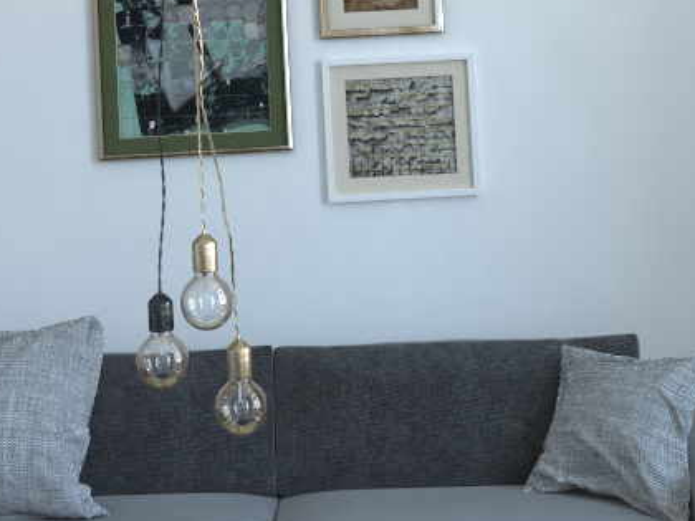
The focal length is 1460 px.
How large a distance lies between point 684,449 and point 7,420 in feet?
5.20

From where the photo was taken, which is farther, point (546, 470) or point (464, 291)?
point (464, 291)

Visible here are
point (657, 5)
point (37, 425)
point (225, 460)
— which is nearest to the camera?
point (37, 425)

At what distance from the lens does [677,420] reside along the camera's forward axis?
347 centimetres

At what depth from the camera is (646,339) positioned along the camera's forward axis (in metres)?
4.19

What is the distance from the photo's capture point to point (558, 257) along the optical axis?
13.7 feet

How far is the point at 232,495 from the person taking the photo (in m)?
3.77

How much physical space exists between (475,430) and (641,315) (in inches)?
27.9

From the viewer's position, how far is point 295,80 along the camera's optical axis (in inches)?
163

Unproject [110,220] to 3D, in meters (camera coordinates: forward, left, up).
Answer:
(4.18, 0.68, 0.11)

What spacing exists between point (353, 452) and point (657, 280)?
1034 millimetres

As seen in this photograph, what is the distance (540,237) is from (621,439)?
0.83 meters

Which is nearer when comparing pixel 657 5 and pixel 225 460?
pixel 225 460

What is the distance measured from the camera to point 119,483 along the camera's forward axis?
379 cm

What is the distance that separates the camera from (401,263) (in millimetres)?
4181

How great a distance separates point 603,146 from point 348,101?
73cm

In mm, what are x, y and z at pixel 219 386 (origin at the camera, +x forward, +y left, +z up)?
(3823, 331, -318)

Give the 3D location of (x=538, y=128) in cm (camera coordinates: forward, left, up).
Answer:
(414, -54, 38)

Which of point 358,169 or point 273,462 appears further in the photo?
point 358,169

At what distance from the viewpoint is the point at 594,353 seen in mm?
3764

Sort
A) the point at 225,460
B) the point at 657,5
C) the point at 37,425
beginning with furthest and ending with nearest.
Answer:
the point at 657,5
the point at 225,460
the point at 37,425

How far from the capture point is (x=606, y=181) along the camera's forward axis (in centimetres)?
415

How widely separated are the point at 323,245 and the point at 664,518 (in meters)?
1.25
